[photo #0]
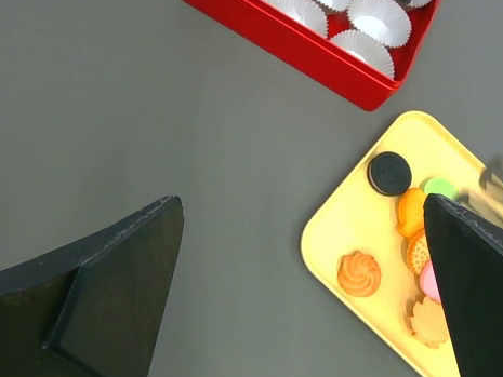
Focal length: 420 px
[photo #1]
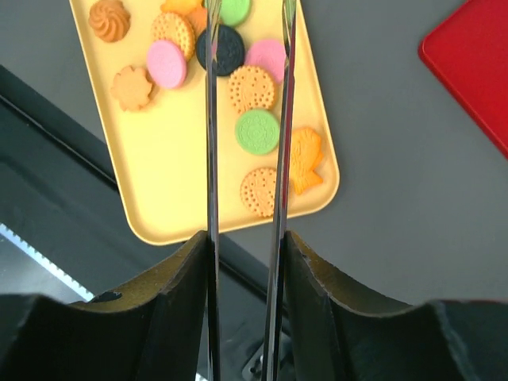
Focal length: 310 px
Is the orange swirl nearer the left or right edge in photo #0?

right

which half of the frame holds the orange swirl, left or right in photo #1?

left

